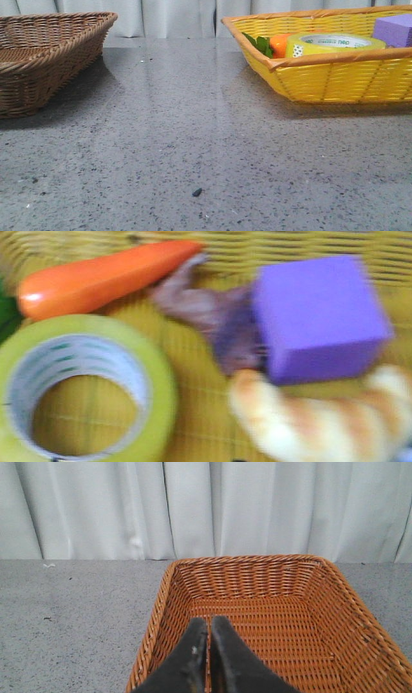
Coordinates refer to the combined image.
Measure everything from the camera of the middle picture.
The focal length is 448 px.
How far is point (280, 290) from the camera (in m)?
0.281
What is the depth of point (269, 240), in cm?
33.9
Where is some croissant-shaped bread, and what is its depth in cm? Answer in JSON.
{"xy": [327, 423], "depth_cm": 25.9}
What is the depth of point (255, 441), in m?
0.287
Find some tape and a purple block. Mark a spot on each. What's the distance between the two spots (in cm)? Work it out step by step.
Tape: pixel (78, 406), depth ≈ 31.0 cm
Purple block: pixel (317, 315), depth ≈ 27.2 cm
Gap in the image plane ≈ 16.1 cm
Depth gap = 31.0 - 27.2 = 3.8 cm
Total distance = √(gap in the image plane² + depth gap²) = √(16.1² + 3.8²) = 16.5 cm
